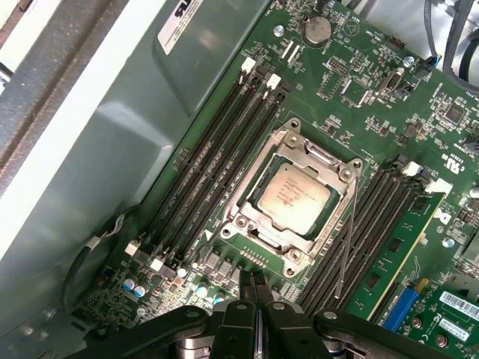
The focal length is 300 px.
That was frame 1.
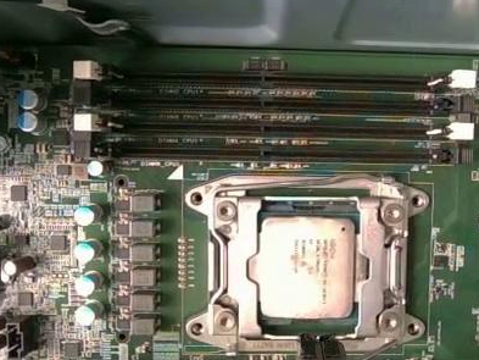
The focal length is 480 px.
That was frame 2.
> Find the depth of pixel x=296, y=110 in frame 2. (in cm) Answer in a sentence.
From the lens, pixel x=296, y=110 in frame 2 is about 20.2cm away.
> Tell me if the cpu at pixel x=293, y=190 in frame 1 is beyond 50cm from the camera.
No.
